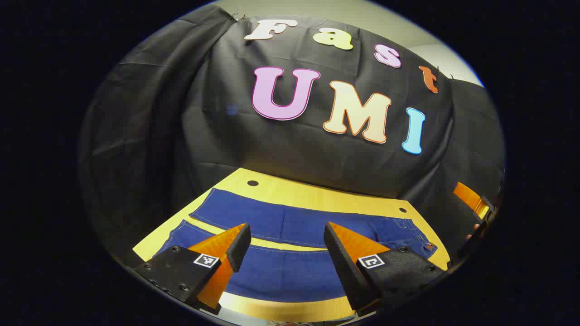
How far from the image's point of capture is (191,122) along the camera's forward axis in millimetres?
495

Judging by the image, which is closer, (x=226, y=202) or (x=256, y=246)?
(x=256, y=246)

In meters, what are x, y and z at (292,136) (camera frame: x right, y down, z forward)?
(0.007, -0.125, 0.523)

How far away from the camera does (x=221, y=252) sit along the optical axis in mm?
73

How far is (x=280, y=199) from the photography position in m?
0.489

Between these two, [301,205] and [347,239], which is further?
[301,205]

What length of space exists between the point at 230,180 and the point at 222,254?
0.486 metres

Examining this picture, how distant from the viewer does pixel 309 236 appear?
13.93 inches

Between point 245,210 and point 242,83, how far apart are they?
51.4 centimetres

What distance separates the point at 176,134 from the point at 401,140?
39.77 inches

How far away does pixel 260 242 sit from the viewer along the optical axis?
0.307 meters

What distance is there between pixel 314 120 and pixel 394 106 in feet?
1.191

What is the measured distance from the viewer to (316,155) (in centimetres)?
54.6

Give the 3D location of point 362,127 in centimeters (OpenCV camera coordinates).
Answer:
(27.8, -17.0, 49.0)

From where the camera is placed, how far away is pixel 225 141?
1.758 ft

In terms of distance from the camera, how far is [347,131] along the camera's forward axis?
50.2 centimetres

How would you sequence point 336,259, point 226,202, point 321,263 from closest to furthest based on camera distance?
point 336,259
point 321,263
point 226,202
